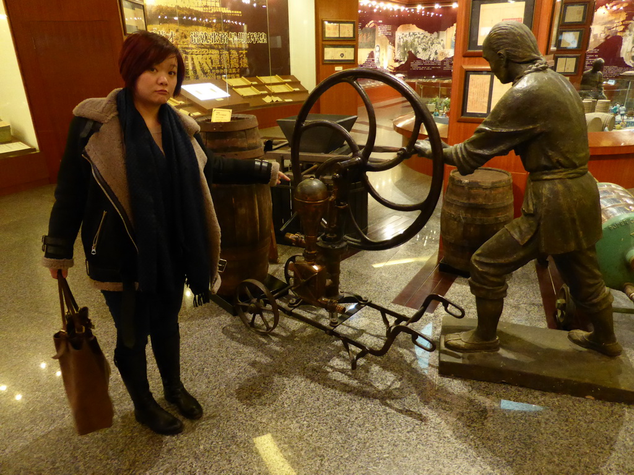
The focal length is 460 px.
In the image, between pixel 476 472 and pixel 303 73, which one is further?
pixel 303 73

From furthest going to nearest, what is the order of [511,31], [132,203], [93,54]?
[93,54]
[511,31]
[132,203]

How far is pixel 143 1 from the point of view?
6.46m

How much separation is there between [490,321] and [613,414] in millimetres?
668

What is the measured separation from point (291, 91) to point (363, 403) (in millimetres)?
7512

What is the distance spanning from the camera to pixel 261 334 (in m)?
2.81

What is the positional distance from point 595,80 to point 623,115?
3.69 ft

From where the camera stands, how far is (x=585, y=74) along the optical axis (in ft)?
23.1

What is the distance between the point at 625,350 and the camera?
2.63 metres

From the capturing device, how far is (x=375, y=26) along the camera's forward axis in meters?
9.76

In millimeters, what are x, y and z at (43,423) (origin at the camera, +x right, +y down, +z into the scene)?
(-1306, 892, 2193)

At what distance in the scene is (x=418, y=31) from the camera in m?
10.3

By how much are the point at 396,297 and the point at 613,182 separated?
263 centimetres

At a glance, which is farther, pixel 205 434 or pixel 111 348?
pixel 111 348

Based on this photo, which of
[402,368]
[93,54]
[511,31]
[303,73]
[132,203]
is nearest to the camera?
[132,203]

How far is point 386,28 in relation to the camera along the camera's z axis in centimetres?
1009

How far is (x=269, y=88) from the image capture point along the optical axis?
847 cm

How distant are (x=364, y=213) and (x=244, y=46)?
504 cm

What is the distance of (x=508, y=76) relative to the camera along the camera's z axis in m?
2.10

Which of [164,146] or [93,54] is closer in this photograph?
[164,146]

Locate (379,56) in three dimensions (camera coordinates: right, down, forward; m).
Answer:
(1.37, -4.00, 10.13)

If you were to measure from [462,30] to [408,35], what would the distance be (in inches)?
294

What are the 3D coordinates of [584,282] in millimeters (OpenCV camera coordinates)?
(1294, 220, 2223)
